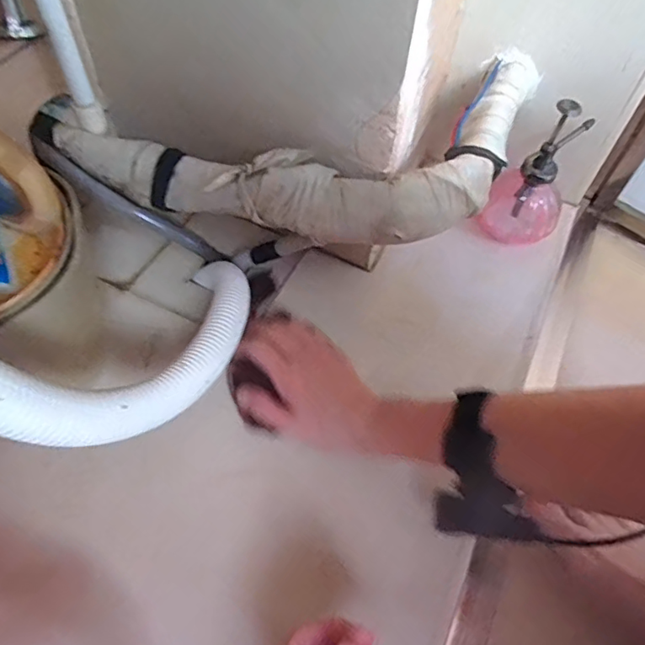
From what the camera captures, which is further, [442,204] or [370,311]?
[370,311]

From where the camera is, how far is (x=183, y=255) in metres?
0.584

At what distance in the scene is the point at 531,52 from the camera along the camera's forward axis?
1.832ft

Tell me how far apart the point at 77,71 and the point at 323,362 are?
1.128 feet

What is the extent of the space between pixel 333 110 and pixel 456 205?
0.131 m

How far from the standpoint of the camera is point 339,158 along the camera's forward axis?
48.1 centimetres

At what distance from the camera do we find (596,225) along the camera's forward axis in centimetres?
65.5

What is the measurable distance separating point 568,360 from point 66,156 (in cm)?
55.1

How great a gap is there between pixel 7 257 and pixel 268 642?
0.336 m

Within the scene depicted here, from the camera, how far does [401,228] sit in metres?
0.454

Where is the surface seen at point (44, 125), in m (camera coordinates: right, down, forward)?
(-0.280, -0.199, 0.535)

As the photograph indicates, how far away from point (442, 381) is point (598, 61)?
0.357 metres

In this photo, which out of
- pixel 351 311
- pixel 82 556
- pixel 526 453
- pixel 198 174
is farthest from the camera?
pixel 351 311

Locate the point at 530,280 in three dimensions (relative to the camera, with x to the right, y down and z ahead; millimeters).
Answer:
(224, -45, 572)

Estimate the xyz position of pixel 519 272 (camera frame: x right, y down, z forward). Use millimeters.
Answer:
(214, -54, 577)

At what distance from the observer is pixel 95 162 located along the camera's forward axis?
20.00 inches

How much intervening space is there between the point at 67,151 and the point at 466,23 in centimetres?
42.3

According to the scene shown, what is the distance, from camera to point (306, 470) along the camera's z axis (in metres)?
0.456

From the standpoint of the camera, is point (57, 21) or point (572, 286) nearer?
point (57, 21)

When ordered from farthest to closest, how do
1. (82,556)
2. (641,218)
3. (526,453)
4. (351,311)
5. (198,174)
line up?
(641,218)
(351,311)
(198,174)
(82,556)
(526,453)

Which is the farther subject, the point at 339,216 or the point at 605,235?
the point at 605,235

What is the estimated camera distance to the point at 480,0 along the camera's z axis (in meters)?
0.533

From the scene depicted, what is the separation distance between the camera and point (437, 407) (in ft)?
1.364
